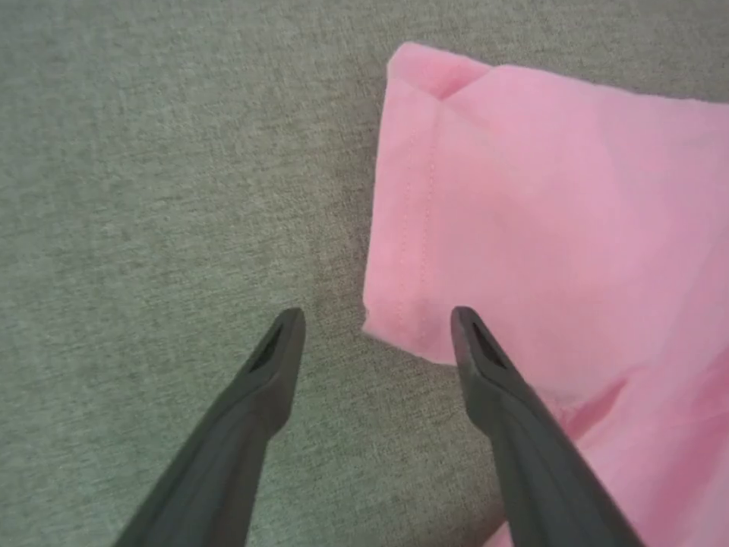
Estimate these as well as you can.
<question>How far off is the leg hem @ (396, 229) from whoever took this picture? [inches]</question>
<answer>Close to 4.9 inches.</answer>
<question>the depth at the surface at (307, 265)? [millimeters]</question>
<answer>Maybe 123 millimeters.</answer>
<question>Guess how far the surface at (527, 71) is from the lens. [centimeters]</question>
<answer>Depth: 13.6 centimeters.</answer>
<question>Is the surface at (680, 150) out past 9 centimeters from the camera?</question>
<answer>Yes</answer>
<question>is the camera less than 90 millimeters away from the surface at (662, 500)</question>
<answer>No</answer>
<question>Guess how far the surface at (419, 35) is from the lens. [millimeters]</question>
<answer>The depth is 141 millimeters.</answer>
